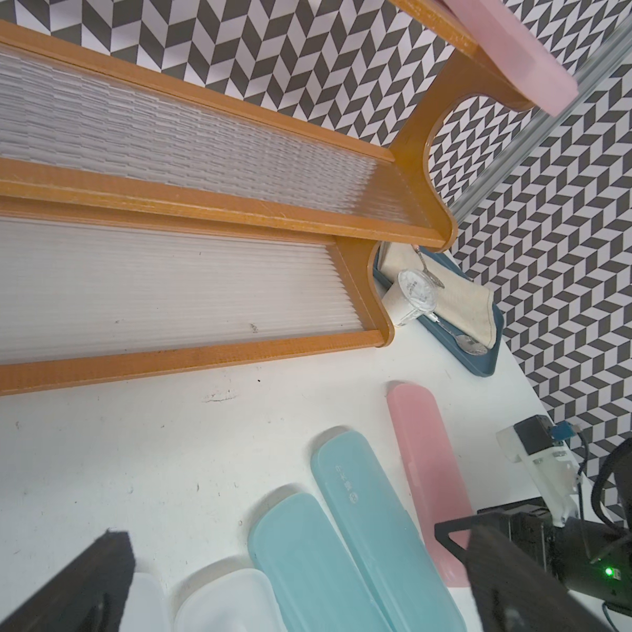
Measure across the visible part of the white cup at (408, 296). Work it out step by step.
Real size: about 6.5 cm
Opposite edges: (398, 274), (418, 316)
Size in the image = sqrt((418 - 398)^2 + (316 - 274)^2) = 47 px
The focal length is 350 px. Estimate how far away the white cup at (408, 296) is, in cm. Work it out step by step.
Depth = focal length * real size / size in the image = 350 * 6.5 / 47 = 48.4 cm
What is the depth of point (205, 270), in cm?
40.8
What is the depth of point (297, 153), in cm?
34.6
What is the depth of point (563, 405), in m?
0.697
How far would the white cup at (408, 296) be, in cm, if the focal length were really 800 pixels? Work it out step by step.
Depth = focal length * real size / size in the image = 800 * 6.5 / 47 = 110.6 cm
